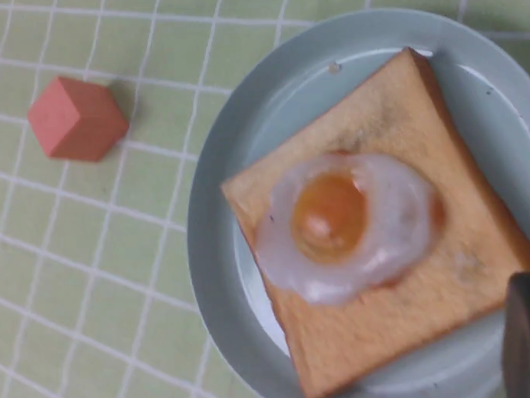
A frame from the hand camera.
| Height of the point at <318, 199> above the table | 24 mm |
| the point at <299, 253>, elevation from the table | 21 mm |
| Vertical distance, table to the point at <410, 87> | 21 mm |
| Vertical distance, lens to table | 275 mm |
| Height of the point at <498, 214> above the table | 18 mm |
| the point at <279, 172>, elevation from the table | 19 mm |
